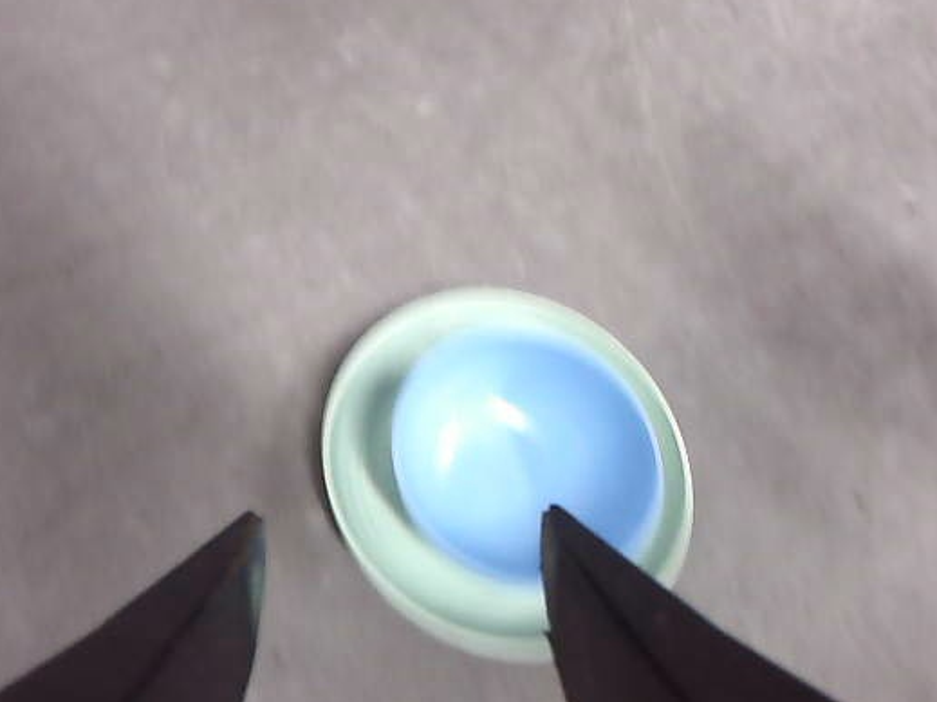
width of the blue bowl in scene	14 centimeters
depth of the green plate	41 centimeters
